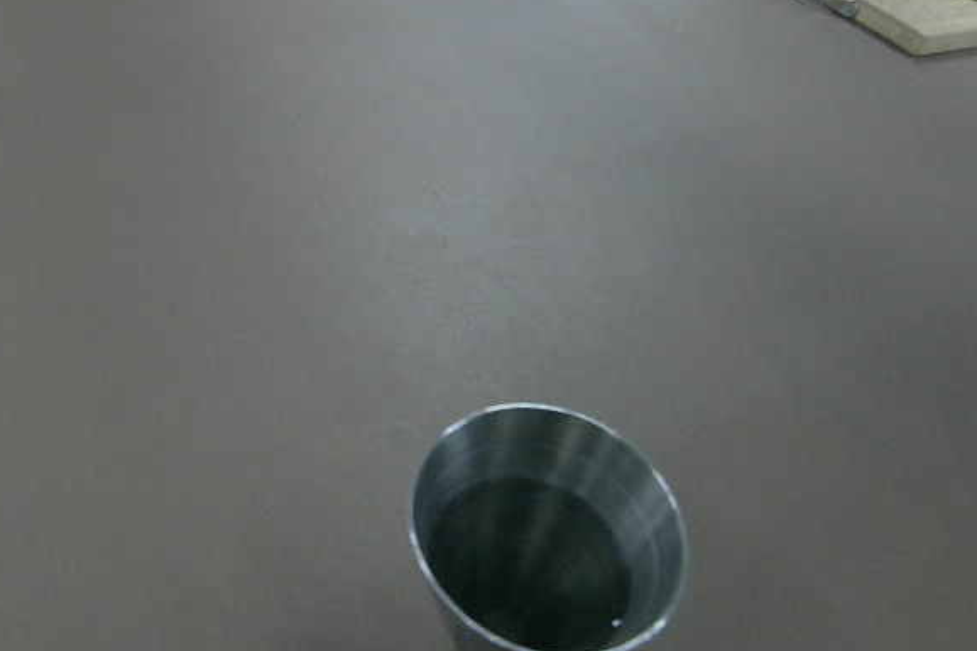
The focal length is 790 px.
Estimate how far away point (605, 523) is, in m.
0.152
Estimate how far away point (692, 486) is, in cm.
28.4
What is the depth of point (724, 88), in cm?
50.5
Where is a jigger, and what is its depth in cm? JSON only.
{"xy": [550, 543], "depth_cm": 16.1}
